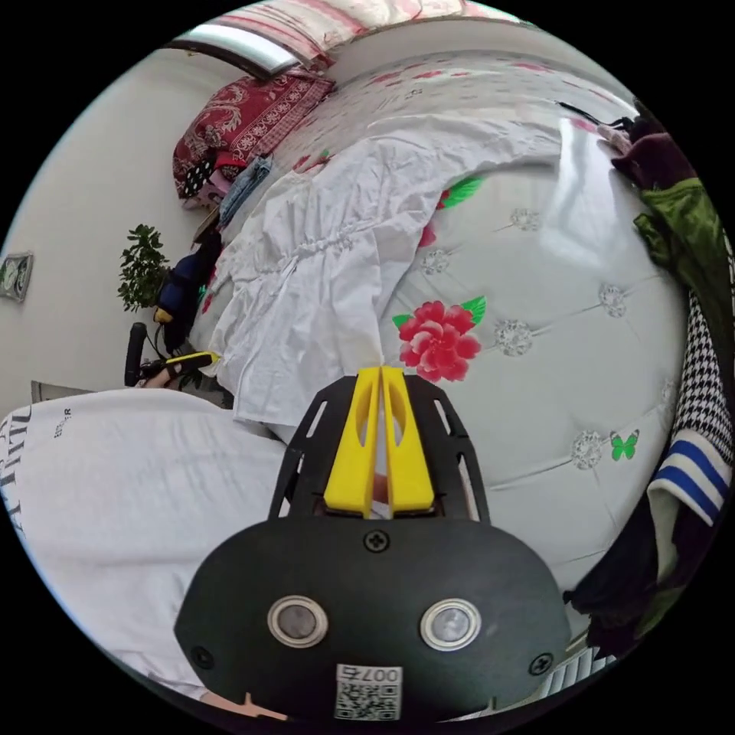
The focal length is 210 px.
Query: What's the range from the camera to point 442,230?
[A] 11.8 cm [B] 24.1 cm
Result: [B] 24.1 cm
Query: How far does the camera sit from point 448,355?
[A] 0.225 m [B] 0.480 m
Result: [A] 0.225 m
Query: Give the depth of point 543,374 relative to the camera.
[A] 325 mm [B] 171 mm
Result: [B] 171 mm
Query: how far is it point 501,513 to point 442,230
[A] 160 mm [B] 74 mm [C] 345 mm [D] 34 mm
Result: [C] 345 mm
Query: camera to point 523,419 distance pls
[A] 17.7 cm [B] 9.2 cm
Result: [A] 17.7 cm
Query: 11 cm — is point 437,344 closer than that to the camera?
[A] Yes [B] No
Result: [B] No
